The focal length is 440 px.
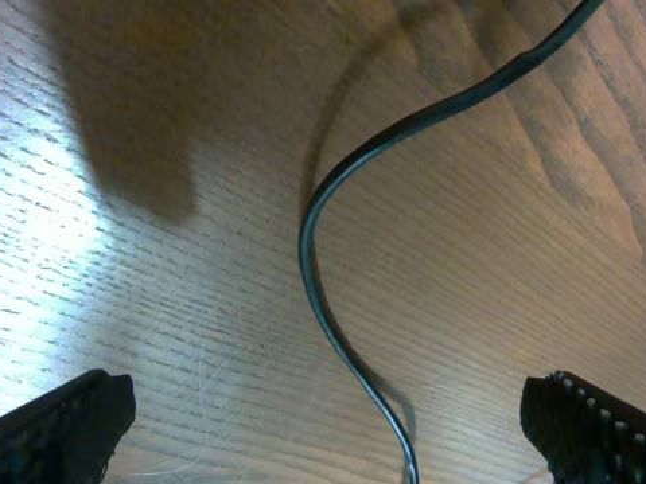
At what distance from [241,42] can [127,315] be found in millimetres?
94

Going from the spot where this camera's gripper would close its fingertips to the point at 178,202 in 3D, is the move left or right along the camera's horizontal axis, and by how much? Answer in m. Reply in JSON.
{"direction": "left", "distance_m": 0.045}

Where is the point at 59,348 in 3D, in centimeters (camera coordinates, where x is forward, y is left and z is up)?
(14.6, 8.8, -3.6)

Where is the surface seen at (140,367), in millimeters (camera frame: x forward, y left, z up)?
(159, 66, -45)

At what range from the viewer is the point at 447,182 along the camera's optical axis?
0.16 m

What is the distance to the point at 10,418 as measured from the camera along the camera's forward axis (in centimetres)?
7.1

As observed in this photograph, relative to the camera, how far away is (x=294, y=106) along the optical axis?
5.06 inches

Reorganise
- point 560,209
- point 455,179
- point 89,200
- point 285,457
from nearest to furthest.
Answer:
1. point 89,200
2. point 455,179
3. point 560,209
4. point 285,457

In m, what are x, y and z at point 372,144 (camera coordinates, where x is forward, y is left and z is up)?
(0.140, -0.016, 0.031)

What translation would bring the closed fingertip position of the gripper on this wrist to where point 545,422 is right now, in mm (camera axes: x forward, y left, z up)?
(0, -48, -6)

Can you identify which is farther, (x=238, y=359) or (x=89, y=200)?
(x=238, y=359)

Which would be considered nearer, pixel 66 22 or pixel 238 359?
pixel 66 22

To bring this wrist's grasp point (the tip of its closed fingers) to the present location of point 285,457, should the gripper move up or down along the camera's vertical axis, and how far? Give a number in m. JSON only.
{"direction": "down", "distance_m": 0.069}

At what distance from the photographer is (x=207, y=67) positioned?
4.62 inches

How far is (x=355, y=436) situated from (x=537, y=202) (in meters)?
0.14

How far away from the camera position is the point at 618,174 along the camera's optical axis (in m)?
0.18

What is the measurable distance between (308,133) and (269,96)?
0.054 ft

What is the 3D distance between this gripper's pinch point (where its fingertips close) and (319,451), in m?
0.14

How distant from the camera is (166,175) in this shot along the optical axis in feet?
0.42

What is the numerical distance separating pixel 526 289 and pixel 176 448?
0.551 ft

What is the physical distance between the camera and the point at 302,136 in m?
0.13

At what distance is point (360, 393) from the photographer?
7.84 inches

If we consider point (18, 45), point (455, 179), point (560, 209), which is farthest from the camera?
point (560, 209)

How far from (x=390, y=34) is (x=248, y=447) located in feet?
0.58

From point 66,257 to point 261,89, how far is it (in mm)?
77

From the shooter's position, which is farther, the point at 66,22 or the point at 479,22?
the point at 479,22

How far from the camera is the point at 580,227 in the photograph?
0.19 metres
